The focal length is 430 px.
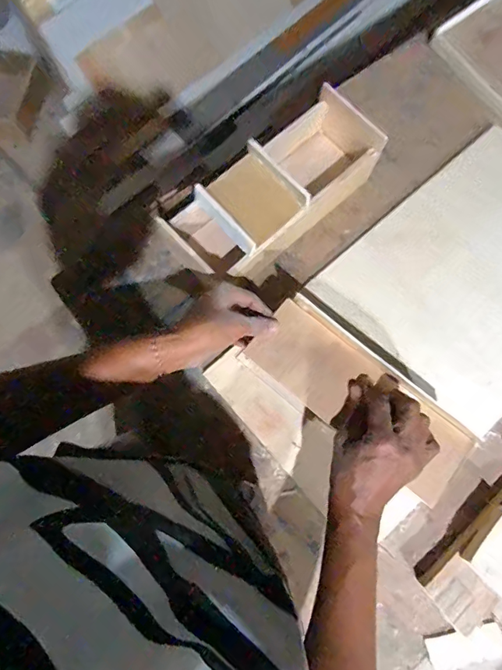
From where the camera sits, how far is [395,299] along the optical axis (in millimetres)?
529

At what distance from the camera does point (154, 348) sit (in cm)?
36.6

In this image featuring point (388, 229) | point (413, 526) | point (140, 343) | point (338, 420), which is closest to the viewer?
point (140, 343)

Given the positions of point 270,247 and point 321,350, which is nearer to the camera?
point 321,350

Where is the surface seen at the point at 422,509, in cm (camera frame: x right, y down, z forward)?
(18.3, 18.6, 46.1)

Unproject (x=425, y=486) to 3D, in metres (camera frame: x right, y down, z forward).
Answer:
(0.168, 0.146, 0.416)

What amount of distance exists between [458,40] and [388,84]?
11.3 centimetres

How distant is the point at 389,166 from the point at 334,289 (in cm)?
19.1

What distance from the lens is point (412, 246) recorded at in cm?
53.5

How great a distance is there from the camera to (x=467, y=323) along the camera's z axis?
0.521m

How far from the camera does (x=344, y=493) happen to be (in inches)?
14.46

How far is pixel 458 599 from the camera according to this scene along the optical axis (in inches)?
16.84

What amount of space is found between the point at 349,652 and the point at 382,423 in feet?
0.561

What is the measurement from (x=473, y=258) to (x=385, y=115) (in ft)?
0.738

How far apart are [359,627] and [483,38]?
28.09 inches

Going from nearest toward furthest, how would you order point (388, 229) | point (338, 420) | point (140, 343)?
point (140, 343) < point (338, 420) < point (388, 229)

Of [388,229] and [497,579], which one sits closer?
[497,579]

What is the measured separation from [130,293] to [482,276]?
0.425m

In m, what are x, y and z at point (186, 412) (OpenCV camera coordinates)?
(-0.071, 0.085, 0.471)

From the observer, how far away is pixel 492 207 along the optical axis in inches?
21.03

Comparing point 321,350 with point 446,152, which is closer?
point 321,350

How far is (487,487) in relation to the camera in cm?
46.7

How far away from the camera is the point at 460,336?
520 mm
